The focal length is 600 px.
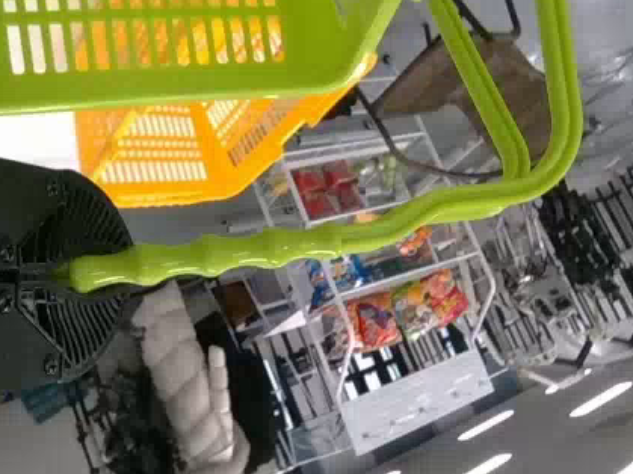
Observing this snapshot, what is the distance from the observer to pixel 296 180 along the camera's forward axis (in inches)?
90.31

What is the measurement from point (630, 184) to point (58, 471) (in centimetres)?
710.1

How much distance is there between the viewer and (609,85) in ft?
13.572

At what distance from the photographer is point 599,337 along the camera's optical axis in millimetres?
4030

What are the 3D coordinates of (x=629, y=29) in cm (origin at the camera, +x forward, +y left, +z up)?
(332.4, -171.3, 113.7)

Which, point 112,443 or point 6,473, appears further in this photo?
point 6,473

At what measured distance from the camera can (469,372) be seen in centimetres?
240.8

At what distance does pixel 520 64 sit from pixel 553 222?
2.766m

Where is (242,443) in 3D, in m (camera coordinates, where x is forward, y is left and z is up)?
(3.723, 0.475, -1.325)

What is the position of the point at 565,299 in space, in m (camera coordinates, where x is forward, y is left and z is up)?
(3.921, -1.650, -0.419)

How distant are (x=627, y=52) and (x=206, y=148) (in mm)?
3554

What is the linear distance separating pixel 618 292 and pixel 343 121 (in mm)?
2840

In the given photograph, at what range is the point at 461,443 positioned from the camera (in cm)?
895.8

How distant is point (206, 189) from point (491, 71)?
1517 mm

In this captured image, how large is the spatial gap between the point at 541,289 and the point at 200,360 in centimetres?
227.5

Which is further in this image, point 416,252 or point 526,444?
point 526,444

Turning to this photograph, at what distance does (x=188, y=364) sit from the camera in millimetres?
3682

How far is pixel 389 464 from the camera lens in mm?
9670

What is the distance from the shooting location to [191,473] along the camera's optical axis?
3.719 meters

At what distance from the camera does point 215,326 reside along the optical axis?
4111 mm

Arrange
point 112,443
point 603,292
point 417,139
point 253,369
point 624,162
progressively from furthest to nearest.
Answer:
point 624,162 → point 603,292 → point 253,369 → point 112,443 → point 417,139

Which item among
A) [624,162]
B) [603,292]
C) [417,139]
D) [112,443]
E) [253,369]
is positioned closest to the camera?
[417,139]

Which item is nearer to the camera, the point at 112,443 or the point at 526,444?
the point at 112,443
